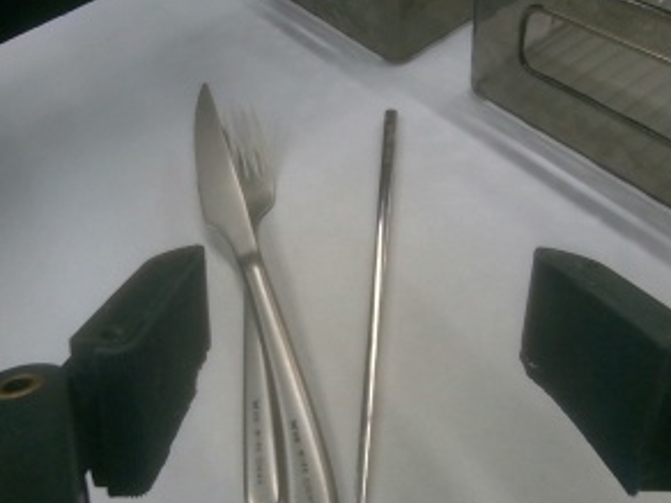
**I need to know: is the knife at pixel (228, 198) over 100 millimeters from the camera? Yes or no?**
Yes

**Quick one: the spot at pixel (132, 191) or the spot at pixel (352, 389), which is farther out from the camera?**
The spot at pixel (132, 191) is the farther one.

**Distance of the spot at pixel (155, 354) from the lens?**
It's about 72 millimeters away.

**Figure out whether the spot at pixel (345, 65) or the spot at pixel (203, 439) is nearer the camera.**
The spot at pixel (203, 439) is closer.

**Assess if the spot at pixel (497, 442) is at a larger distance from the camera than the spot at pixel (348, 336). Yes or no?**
No

